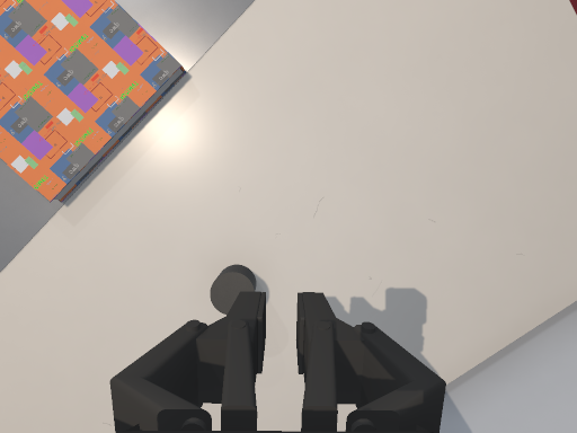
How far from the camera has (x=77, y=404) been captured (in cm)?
26.1

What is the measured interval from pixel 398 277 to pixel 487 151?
0.511 ft

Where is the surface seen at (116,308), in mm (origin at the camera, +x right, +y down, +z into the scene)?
(-164, 87, 260)

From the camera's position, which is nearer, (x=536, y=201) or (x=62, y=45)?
(x=62, y=45)

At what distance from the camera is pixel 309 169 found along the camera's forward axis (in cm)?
26.5

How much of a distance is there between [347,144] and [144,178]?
0.643 ft

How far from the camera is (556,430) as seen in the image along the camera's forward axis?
8.45 inches

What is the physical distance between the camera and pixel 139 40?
237 mm

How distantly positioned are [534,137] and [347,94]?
0.20m

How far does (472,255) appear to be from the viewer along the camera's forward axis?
0.914 feet

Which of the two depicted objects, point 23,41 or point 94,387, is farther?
point 94,387

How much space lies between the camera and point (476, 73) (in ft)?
0.89

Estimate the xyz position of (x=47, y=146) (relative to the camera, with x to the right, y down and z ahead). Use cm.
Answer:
(-20.9, -6.1, 23.6)

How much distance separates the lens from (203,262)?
26.3cm

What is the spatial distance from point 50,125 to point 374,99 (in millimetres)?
294

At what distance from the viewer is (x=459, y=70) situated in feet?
0.89

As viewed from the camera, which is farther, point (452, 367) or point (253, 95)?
point (452, 367)
